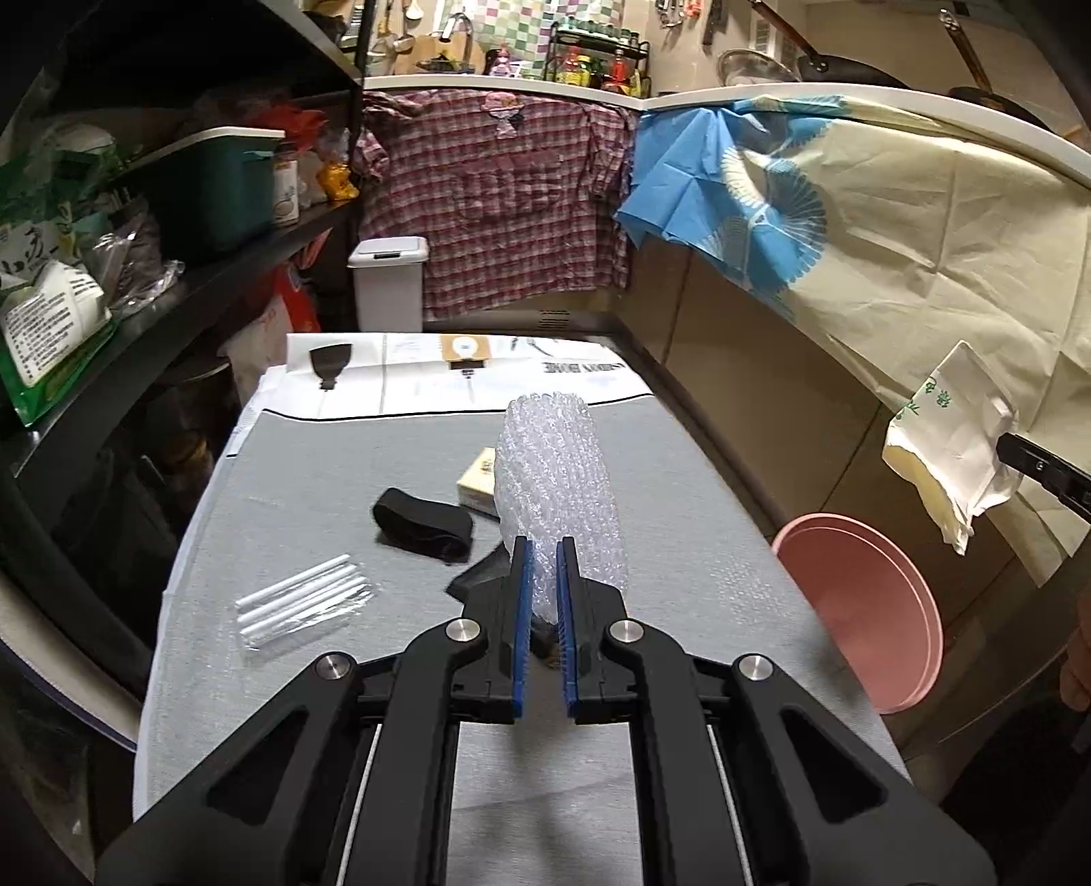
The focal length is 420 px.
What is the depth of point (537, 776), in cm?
16.5
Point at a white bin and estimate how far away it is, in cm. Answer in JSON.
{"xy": [388, 275], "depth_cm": 88.0}
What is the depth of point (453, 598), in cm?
25.0
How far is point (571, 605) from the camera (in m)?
0.087
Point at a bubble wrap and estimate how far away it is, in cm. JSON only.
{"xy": [551, 493], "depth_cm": 14.0}
